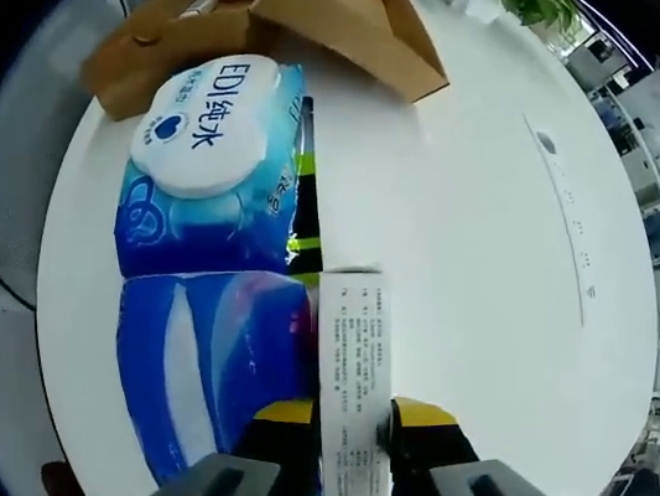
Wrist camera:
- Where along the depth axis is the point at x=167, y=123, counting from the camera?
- Roughly 9.9 centimetres.
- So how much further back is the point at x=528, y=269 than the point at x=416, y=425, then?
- It's 11.7 centimetres deeper.
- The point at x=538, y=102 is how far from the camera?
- It's roughly 28.9 centimetres from the lens.
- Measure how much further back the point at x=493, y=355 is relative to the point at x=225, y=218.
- 5.9 centimetres, approximately.
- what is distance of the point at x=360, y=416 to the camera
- That's 7.9 centimetres.
